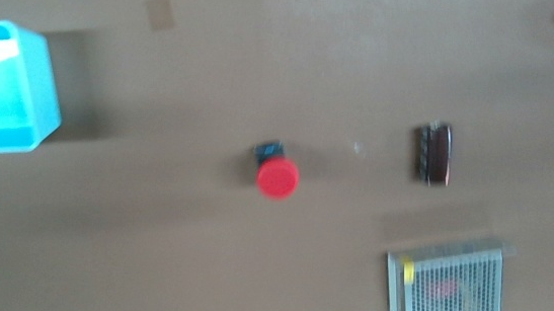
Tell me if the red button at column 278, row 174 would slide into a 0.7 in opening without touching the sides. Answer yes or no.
no
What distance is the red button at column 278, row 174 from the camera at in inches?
13.9 in
